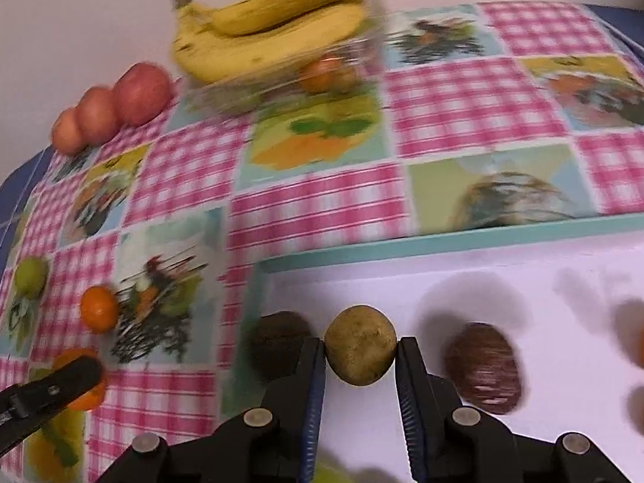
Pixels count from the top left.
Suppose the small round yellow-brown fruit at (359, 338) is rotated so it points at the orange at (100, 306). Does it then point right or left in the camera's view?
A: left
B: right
A: left
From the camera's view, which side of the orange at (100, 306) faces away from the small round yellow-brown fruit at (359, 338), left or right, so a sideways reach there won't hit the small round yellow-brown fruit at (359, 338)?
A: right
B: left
B: left
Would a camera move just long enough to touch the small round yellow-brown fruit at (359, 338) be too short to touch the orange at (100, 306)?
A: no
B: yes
B: yes
